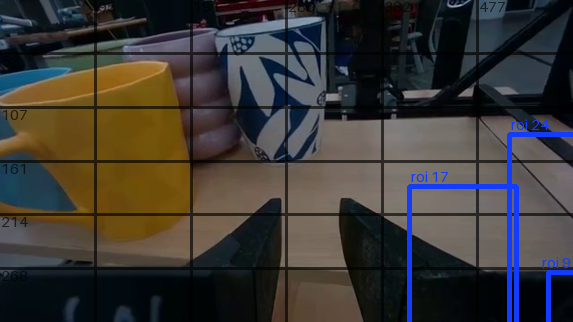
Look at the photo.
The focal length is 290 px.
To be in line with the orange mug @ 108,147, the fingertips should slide 10.7cm left.
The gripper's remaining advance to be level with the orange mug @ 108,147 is 5.1cm.
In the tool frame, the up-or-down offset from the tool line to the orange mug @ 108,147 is 1.1cm up.
